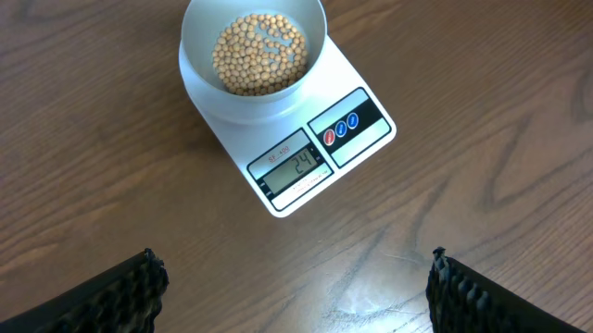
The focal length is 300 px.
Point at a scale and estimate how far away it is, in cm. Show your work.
Position in the image: (297, 134)
Endpoints: (217, 136), (340, 50)
Apparent size = sqrt((340 - 217)**2 + (136 - 50)**2) = 150 px
Physical size ~ 15.1 cm
Distance = focal length * physical size / apparent size = 300 * 15.1 / 150 = 30.2 cm
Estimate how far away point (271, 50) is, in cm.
28.0
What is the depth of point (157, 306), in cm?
9.7
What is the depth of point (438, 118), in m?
0.318
